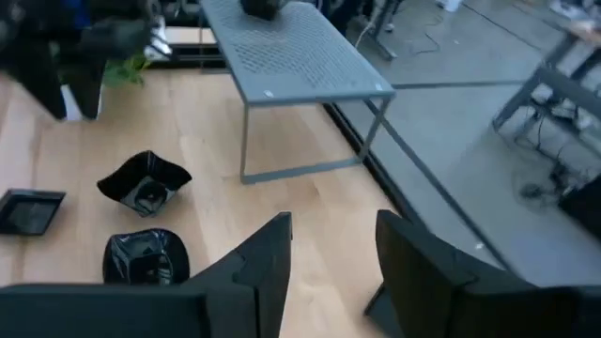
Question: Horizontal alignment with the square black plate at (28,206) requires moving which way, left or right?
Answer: That's left.

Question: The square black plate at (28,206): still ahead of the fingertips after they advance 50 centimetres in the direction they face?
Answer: No.

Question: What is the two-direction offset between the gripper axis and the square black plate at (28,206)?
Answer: You'd move 34.0 centimetres left and 11.2 centimetres down.

